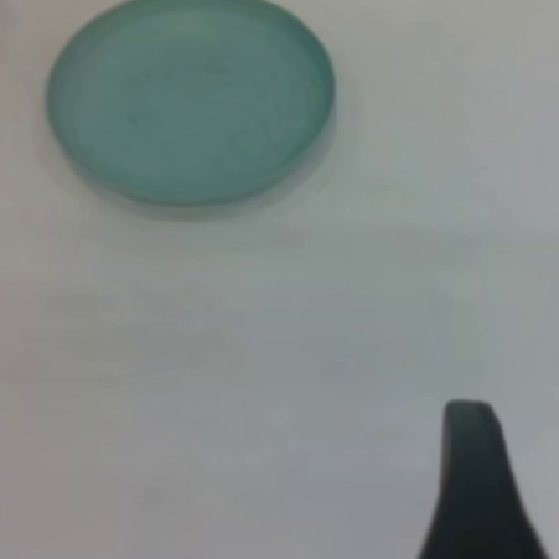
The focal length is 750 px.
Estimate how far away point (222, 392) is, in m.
0.449
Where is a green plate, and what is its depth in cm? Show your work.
Location: (190, 97)
Opposite edges: (48, 96), (332, 96)
Span in the image = 332 - 48 = 284 px
Physical span ≈ 20.4 cm
Distance from the camera = focal length × physical span / span in the image = 750 × 20.4 / 284 = 53.9 cm
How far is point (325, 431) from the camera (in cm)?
43.9
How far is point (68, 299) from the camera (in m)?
0.477
